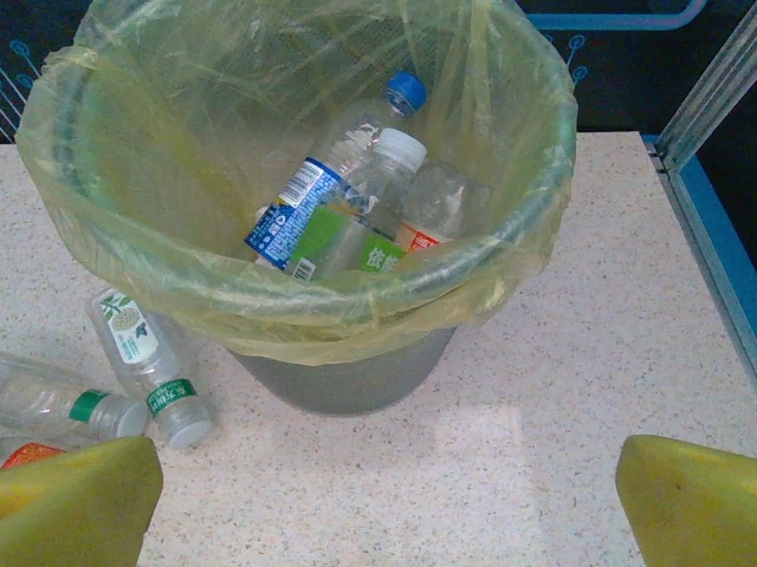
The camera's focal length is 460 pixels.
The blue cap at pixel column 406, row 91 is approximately 2.9 centimeters in width.
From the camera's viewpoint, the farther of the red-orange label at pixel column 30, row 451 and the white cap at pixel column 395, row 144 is the red-orange label.
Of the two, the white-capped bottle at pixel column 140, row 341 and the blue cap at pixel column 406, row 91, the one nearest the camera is the blue cap.
